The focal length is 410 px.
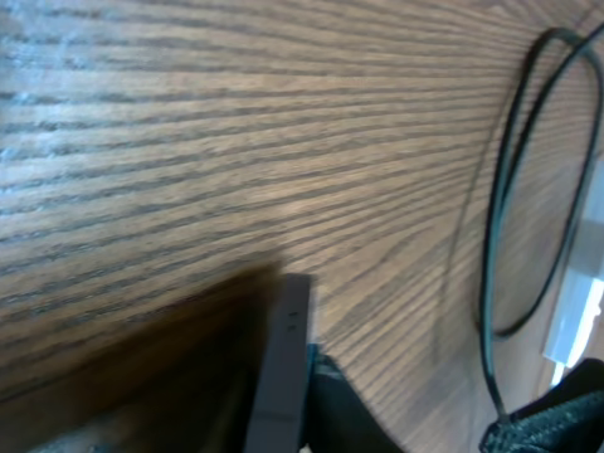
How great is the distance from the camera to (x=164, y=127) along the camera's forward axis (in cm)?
7.6

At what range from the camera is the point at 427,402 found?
0.216m

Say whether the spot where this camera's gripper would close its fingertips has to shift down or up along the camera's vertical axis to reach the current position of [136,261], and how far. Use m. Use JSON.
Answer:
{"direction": "up", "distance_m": 0.027}

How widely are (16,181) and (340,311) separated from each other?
0.324 ft

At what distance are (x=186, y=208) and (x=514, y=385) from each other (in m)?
0.373

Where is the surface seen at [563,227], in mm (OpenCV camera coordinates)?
(205, 1, 326)

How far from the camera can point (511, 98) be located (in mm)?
186

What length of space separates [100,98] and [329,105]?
0.187 feet

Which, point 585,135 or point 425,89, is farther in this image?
point 585,135

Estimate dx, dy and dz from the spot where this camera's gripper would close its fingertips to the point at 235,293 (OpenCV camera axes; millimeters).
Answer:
(-12, -17, 5)

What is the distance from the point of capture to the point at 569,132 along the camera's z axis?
0.265 m

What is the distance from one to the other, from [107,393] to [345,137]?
84 mm

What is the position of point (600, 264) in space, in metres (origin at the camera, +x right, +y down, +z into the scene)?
(0.255, 0.033, 0.355)

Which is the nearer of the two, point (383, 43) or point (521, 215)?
point (383, 43)

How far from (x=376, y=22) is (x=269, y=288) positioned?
7.7 cm

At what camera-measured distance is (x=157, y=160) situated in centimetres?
7.7

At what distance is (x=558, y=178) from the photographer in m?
0.276

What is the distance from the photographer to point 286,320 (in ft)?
0.295

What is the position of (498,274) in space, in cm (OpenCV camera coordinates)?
(11.5, 2.8, 24.2)

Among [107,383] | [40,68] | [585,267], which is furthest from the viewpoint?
[585,267]

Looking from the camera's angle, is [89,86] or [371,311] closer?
[89,86]

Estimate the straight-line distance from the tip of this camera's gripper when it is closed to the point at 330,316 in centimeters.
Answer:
3.9

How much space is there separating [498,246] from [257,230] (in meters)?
0.176

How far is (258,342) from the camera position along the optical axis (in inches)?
4.33

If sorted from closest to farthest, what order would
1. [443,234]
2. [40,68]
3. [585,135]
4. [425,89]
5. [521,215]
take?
[40,68], [425,89], [443,234], [521,215], [585,135]

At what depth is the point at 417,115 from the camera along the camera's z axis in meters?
0.135

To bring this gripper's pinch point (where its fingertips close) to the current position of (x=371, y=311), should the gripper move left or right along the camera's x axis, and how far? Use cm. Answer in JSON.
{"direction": "right", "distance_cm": 2.9}
